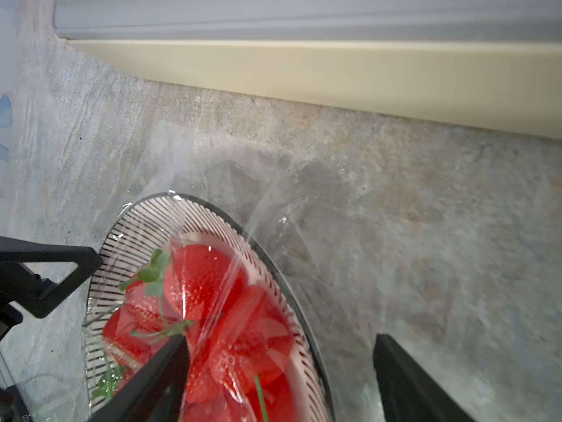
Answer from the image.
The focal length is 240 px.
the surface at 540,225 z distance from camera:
8.9 centimeters
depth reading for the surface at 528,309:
9.0 centimeters
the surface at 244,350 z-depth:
10.6 centimeters
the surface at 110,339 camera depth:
15.5 centimeters
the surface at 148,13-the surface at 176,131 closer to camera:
The surface at 148,13
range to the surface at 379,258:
11.8 centimeters
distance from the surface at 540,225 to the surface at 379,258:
5.9 centimeters
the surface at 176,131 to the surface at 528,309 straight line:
22.8 centimeters
